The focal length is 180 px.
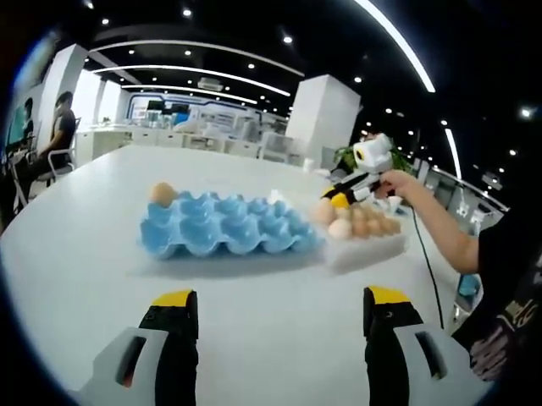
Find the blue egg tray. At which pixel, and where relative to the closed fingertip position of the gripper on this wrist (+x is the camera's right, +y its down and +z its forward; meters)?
(222,227), offset (-0.061, -0.027, 0.078)

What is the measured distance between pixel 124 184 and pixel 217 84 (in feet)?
19.016

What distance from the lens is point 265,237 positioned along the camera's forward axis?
0.203 metres

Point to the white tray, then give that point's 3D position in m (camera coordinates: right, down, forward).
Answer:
(373, 249), at (0.163, 0.072, 0.268)

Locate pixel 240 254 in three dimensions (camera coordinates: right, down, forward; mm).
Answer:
(-42, 54, 200)

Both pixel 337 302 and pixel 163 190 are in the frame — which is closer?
pixel 337 302

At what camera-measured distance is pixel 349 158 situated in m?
0.875

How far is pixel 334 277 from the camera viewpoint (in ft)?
0.723

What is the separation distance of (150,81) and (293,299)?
685.9cm

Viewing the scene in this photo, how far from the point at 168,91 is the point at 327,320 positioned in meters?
6.481

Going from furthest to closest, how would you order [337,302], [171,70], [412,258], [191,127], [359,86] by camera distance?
[171,70] > [359,86] > [191,127] > [412,258] > [337,302]

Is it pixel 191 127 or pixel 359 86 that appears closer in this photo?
pixel 191 127

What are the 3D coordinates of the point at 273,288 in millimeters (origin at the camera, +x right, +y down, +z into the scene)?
(-4, 87, 180)

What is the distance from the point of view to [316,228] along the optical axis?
269 mm

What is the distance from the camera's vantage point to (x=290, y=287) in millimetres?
187

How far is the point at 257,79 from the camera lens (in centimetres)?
406.6

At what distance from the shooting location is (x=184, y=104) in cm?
423.8

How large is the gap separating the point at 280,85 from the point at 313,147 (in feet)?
7.893

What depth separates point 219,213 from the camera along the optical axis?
0.721ft
